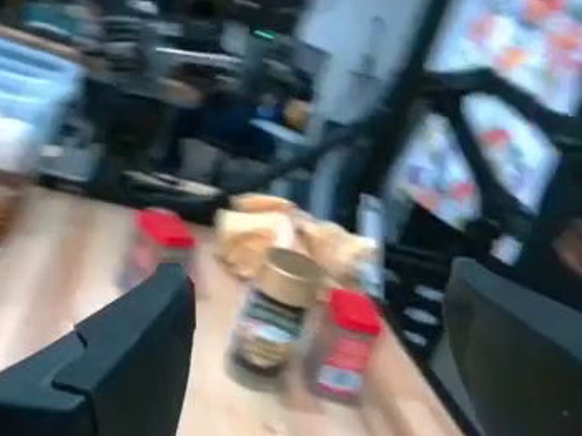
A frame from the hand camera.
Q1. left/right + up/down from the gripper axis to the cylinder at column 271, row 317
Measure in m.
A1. left: 0.008m, down: 0.191m

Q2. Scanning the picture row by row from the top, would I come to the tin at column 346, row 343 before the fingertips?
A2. no

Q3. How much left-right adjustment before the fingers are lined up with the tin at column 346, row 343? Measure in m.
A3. right: 0.057m

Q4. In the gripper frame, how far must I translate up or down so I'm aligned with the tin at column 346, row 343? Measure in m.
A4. down: 0.225m

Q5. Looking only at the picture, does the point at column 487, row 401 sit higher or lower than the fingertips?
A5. lower

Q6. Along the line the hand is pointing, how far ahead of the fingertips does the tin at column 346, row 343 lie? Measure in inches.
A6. approximately 11.8in

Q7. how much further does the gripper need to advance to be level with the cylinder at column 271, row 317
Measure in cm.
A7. approximately 28.9cm

